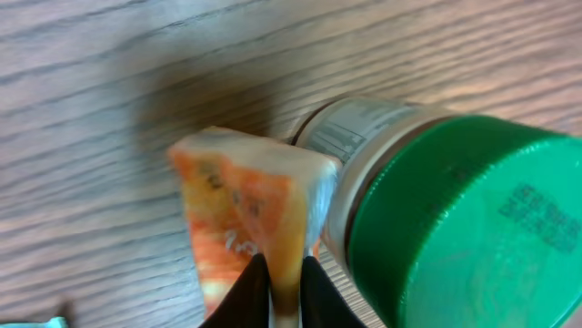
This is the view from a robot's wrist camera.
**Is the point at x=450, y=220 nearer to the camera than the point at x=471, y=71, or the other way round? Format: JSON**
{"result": "point at x=450, y=220"}

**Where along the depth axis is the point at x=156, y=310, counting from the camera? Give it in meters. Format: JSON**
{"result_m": 0.139}

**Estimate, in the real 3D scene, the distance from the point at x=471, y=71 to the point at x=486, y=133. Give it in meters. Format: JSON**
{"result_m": 0.098}

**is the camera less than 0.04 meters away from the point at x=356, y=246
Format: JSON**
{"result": false}

